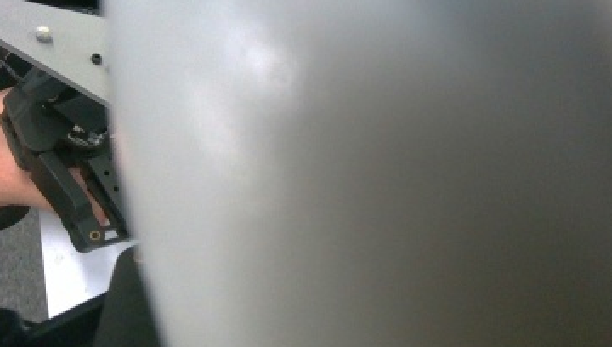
**Which is nearer to the camera, would you say: point x=56, y=186 or point x=39, y=284? Reply in plain English.**
Point x=56, y=186 is in front.

**Estimate the camera's range to point x=92, y=245. Reply in plain English.**
I'd estimate 200 mm.

**For this image, is the camera closer to point x=87, y=155 or not, when compared with point x=50, y=250?**
Yep.

**What depth does the camera see point x=128, y=238 at? Reply in plain English.**
219 mm from the camera.

**How far from point x=39, y=284 is point x=128, y=238? Reply in plain English.**
~972 mm

**Distance, point x=50, y=250 to point x=92, y=245? Reply in plain English.**
Estimated: 86 mm.

